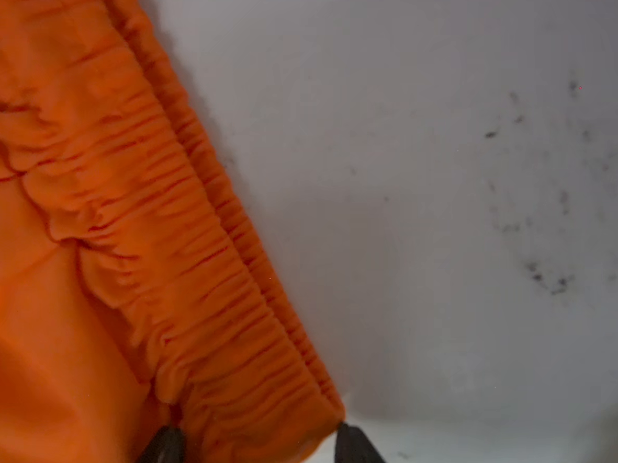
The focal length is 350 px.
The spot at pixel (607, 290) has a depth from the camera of 4 in.
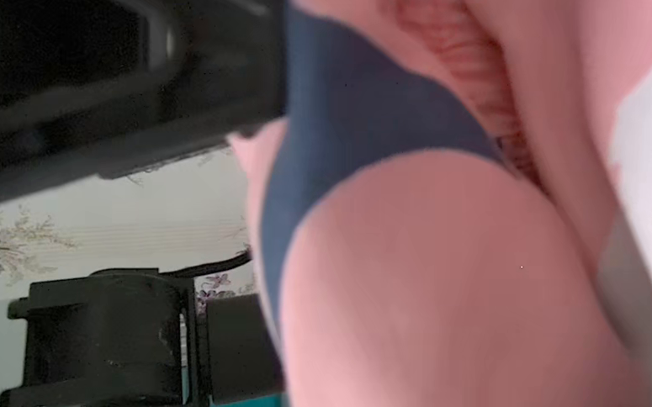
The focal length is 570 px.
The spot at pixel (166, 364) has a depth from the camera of 15 in.
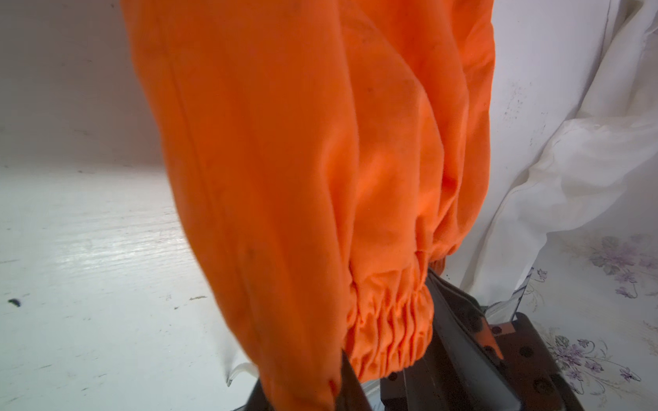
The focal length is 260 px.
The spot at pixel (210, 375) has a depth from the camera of 8 in.
